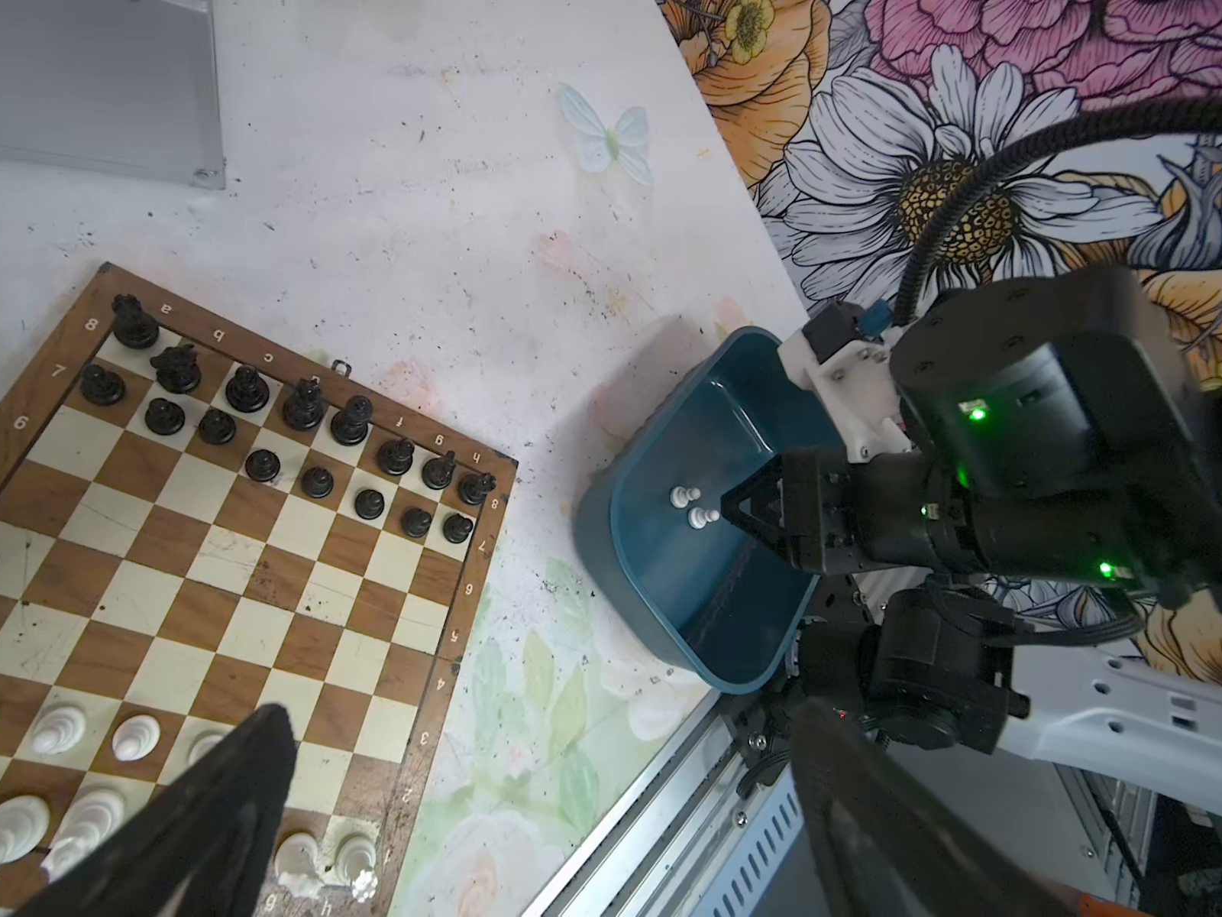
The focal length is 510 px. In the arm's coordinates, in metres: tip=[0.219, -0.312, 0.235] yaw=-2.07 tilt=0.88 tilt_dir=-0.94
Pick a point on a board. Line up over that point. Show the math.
Board: pixel (98, 575)
Spot straight below the gripper: (358, 661)
Gap right in the picture ~ -0.113 m
Gap up in the picture ~ 0.038 m
Picture right, in the arm's axes = (cos(yaw), sin(yaw)) = (cos(-2.07), sin(-2.07)) = (-0.479, -0.878)
Picture up, in the arm's axes = (-sin(yaw), cos(yaw)) = (0.878, -0.479)
Move = gap right * picture right + gap up * picture up = -0.113 * (-0.479, -0.878) + 0.038 * (0.878, -0.479) = (0.087, 0.081) m
Goal = tip + move = (0.219, -0.312) + (0.087, 0.081) = (0.306, -0.231) m
Distance to move = sqrt(0.087**2 + 0.081**2) = 0.119 m
Lined up to begin with (within 0.02 m)? 0.119 >= 0.02, so no
